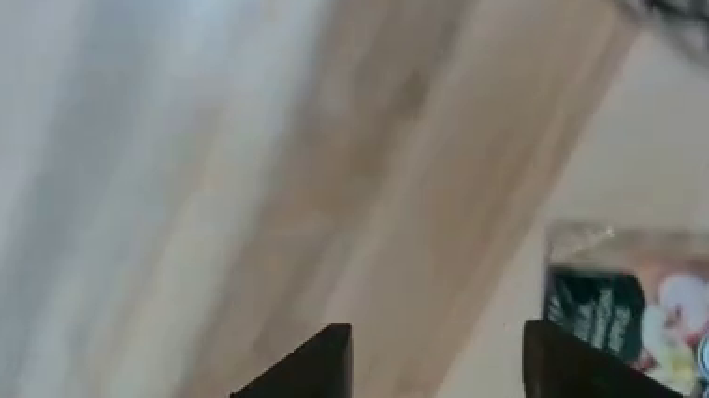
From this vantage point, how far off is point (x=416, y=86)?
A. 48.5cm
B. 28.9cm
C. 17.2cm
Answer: C.
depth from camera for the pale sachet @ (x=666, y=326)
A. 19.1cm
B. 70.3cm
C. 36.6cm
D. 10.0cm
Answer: A.
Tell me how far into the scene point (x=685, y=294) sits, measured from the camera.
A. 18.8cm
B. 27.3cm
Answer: A.
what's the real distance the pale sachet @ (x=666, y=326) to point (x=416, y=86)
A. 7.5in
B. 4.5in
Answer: B.
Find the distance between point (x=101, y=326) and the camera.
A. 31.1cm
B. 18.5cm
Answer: B.
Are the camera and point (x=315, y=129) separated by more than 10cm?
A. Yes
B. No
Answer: A.
